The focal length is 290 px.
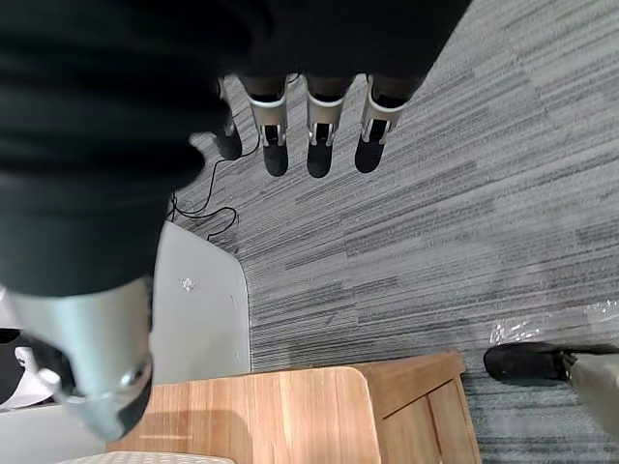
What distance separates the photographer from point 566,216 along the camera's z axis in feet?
2.033

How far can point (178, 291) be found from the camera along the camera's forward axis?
87.8cm

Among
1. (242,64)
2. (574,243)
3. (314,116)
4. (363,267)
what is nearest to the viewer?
(242,64)

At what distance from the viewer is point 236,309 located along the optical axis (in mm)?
1092

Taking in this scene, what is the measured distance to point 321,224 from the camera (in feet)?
3.398

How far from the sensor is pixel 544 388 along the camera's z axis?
580 millimetres

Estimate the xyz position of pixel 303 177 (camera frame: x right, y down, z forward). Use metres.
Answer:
(0.008, -0.259, 1.142)

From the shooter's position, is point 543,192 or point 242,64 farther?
point 543,192

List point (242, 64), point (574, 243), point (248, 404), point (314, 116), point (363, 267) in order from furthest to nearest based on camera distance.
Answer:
point (363, 267) → point (574, 243) → point (248, 404) → point (314, 116) → point (242, 64)

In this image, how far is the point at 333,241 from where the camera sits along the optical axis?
988mm

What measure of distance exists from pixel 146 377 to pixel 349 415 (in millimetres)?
200

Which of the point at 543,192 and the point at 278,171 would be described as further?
the point at 543,192

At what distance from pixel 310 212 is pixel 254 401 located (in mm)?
828

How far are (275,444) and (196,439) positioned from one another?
11.4cm

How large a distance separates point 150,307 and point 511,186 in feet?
2.735

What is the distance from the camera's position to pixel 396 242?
847 millimetres

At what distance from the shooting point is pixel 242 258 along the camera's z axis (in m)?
1.225

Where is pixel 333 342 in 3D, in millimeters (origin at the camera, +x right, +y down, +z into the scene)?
(98, 306, 898)

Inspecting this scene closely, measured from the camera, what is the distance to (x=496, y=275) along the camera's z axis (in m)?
0.669

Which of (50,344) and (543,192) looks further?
(543,192)

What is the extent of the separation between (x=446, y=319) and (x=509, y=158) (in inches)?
16.89

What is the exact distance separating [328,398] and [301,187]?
94.5 cm

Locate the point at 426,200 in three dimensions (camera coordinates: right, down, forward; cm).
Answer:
(35.2, -12.1, 82.2)
